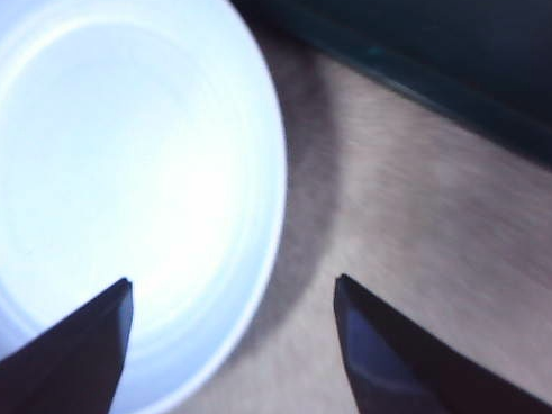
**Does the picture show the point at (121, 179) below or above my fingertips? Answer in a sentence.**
In the picture, the point at (121, 179) is above the fingertips.

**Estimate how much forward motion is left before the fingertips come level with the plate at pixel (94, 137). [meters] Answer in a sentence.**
Looking down the gripper's axis, the fingertips are behind the plate at pixel (94, 137) by 0.125 m.

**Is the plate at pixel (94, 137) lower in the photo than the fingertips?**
No.

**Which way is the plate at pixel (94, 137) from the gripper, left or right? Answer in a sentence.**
From the hand's current position, the plate at pixel (94, 137) is to the left.

